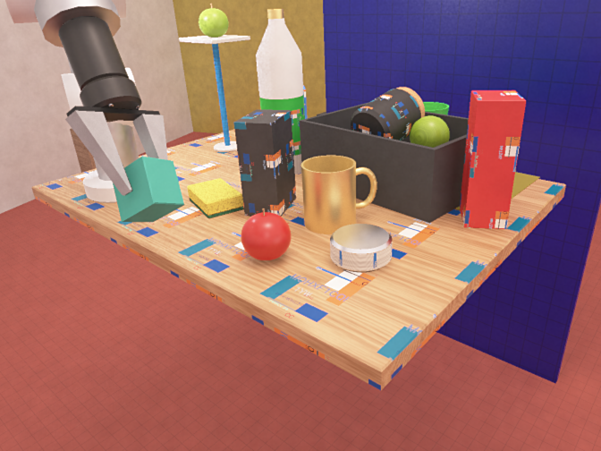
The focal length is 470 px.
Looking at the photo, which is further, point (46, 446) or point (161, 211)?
point (46, 446)

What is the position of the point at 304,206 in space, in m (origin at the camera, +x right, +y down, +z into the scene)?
(0.007, -0.030, 0.740)

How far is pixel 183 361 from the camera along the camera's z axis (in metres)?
1.610

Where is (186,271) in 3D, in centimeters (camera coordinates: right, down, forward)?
(-15.9, 6.4, 66.4)

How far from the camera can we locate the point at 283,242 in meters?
0.641

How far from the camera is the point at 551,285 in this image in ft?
4.301

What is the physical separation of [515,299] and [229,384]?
0.925 metres

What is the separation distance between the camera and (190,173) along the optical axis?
3.361ft

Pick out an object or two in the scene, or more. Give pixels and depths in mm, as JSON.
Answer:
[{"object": "bottle", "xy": [282, 76], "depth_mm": 888}, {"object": "box", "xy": [491, 157], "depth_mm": 664}, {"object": "sponge", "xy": [215, 198], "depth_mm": 809}]

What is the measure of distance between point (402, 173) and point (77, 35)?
0.481 metres

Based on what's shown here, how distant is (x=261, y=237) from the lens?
62.9 centimetres

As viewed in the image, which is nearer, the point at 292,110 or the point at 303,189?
the point at 303,189

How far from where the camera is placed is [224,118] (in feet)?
3.725

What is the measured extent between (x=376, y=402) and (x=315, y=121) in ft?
2.942

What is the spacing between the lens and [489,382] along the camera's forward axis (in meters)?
1.434

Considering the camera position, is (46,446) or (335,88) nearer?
(46,446)

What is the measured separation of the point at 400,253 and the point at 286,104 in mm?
407

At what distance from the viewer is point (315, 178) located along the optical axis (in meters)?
0.695
